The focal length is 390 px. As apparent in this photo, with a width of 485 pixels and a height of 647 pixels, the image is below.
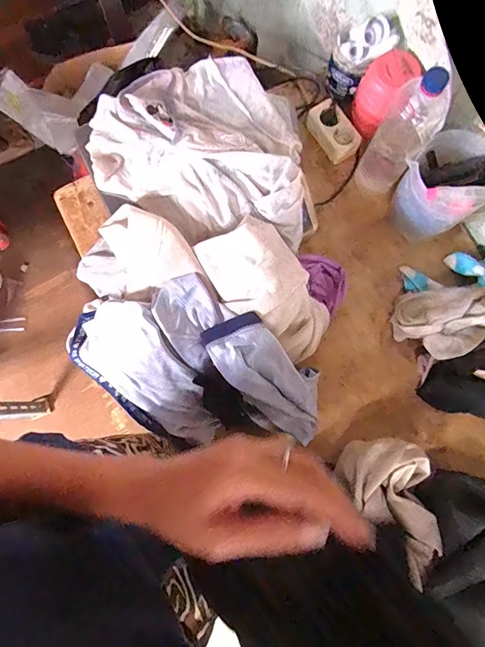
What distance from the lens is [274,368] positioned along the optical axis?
54.8 centimetres

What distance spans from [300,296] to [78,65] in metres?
1.089

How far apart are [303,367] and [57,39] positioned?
161.0 centimetres

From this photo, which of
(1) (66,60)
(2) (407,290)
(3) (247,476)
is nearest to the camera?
(3) (247,476)

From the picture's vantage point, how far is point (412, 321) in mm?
652

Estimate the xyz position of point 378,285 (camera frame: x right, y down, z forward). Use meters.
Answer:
(0.248, -0.069, 0.705)

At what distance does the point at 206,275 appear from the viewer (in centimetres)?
57.0

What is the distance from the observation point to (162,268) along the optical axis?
1.942 feet

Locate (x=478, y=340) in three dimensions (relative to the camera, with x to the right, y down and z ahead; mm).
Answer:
(362, 27, 597)

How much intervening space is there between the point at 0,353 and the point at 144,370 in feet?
3.149

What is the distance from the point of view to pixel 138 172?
618 mm

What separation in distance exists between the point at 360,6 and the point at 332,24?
101 mm

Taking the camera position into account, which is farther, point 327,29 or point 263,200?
point 327,29

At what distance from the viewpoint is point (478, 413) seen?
0.660m

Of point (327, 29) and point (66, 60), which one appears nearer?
point (327, 29)

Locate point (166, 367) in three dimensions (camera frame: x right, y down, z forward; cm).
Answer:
(-11.1, 6.4, 56.7)

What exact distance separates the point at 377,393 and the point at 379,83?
52.1 cm

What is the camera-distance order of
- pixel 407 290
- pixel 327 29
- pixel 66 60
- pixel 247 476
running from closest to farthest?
pixel 247 476 < pixel 407 290 < pixel 327 29 < pixel 66 60

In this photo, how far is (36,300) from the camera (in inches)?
52.04

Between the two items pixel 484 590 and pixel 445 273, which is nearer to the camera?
pixel 484 590

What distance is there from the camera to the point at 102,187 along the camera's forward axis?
2.041 ft

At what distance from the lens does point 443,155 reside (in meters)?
0.613

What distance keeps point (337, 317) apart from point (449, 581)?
42.2 centimetres
